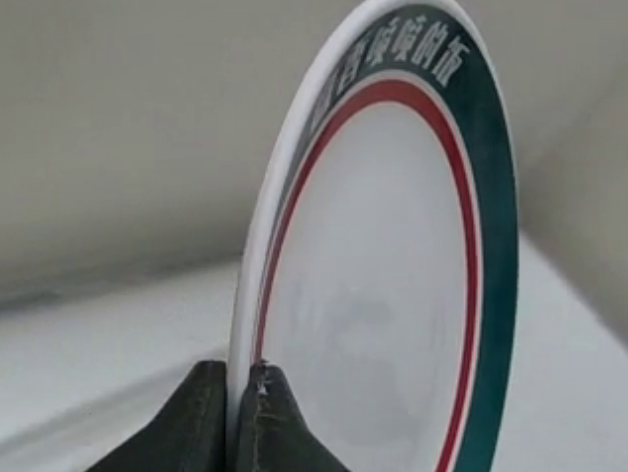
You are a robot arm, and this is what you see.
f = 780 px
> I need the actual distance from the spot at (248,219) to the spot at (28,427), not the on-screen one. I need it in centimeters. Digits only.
27.9
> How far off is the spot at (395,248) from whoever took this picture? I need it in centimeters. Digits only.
22.5
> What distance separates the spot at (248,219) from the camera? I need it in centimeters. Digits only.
69.2
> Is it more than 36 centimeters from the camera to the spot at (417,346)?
No.
